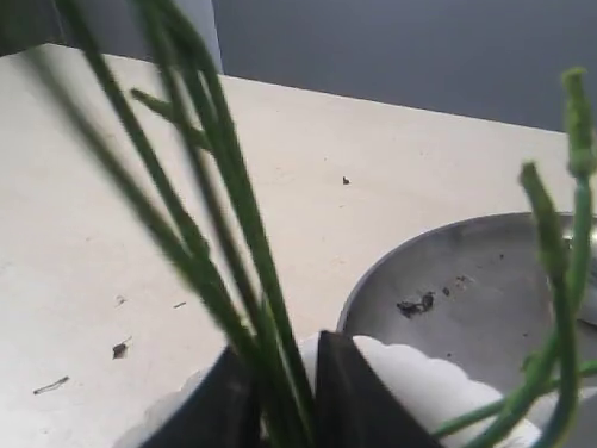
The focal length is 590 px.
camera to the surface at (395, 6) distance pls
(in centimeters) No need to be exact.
Looks like 76 cm.
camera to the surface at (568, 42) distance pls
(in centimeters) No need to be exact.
Looks like 66 cm.
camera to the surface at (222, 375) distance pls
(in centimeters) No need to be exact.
Looks like 10 cm.
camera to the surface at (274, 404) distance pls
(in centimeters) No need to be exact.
Looks like 11 cm.
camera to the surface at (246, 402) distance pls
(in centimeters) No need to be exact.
Looks like 9 cm.
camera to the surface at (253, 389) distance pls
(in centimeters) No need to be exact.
Looks like 9 cm.
